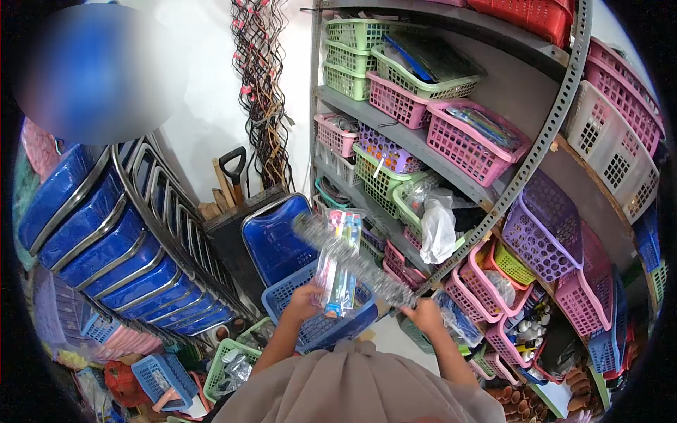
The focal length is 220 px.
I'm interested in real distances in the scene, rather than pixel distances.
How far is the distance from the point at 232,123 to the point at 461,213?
40.04 inches

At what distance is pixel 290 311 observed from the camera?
16.61 inches

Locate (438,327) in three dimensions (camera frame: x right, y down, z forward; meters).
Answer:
(0.220, 0.274, 0.411)

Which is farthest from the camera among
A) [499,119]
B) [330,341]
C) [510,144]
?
[330,341]

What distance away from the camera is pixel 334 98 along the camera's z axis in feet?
2.951

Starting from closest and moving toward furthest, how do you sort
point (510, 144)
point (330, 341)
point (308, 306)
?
point (308, 306) < point (510, 144) < point (330, 341)

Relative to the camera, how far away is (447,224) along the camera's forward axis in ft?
2.075

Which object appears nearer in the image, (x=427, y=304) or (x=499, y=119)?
(x=427, y=304)

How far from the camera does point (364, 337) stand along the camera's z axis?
4.066 feet

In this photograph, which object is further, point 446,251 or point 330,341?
point 330,341

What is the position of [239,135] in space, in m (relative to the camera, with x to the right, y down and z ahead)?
(-0.498, -0.356, 0.906)

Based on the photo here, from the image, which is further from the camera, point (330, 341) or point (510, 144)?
point (330, 341)

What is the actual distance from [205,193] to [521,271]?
1383 mm

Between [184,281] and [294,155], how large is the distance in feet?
3.138

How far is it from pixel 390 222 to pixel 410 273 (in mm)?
273

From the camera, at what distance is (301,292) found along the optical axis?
0.435m

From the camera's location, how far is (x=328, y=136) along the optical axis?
103.1cm

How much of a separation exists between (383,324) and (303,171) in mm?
1114

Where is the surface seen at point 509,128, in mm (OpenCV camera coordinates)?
(638, -313, 606)

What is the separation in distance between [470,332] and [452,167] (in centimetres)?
74.0

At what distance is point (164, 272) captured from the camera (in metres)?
0.410

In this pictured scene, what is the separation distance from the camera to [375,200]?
41.43 inches

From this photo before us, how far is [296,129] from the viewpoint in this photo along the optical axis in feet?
3.768
